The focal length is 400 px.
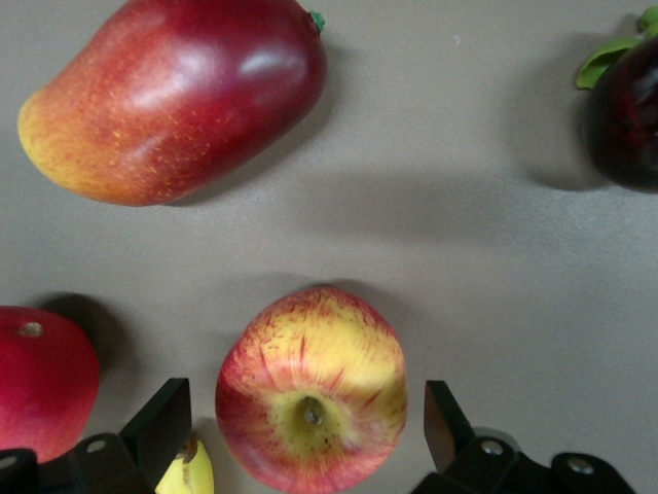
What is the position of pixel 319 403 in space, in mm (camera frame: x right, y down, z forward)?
(-5, 53, 139)

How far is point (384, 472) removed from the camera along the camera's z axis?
0.206 m

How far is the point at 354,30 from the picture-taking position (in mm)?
173

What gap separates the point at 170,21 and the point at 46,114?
2.21 inches

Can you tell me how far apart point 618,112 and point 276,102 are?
0.118m

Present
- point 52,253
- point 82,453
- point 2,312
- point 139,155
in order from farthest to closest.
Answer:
point 52,253
point 2,312
point 139,155
point 82,453

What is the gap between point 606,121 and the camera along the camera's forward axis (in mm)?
140

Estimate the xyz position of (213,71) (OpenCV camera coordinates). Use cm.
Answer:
(-3.8, -5.8, 12.7)

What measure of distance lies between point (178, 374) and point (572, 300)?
197 mm

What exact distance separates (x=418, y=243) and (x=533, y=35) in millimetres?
100

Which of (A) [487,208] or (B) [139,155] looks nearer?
(B) [139,155]

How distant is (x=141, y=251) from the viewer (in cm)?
19.5

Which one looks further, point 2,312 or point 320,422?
point 2,312

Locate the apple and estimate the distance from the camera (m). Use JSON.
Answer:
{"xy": [311, 404], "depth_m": 0.141}

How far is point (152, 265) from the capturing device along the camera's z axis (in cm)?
19.5

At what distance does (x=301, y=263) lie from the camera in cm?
19.1

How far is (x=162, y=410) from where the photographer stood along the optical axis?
128 millimetres

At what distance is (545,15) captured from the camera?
0.546 ft
